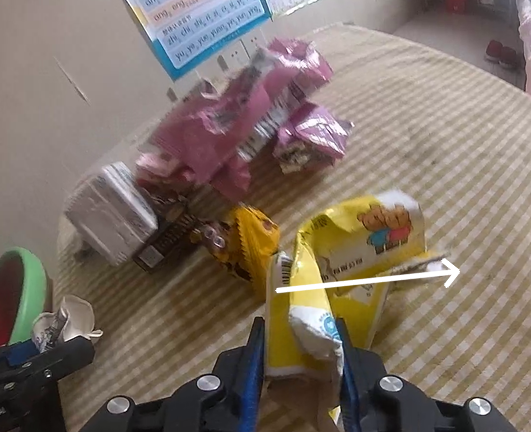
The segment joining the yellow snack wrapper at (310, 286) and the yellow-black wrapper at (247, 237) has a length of 63 millimeters.
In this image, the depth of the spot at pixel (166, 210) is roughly 202 millimeters.
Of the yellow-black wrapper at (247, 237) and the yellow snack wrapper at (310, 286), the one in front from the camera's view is the yellow snack wrapper.
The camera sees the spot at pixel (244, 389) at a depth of 73 millimeters.
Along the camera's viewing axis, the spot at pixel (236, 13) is 696 millimeters out.
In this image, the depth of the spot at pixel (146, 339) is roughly 186 millimeters.
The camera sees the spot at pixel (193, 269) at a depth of 207 millimeters.
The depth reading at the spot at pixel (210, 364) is 160 millimeters.
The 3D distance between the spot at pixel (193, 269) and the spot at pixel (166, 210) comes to 47 millimeters.
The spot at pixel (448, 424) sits 53 millimeters from the camera.
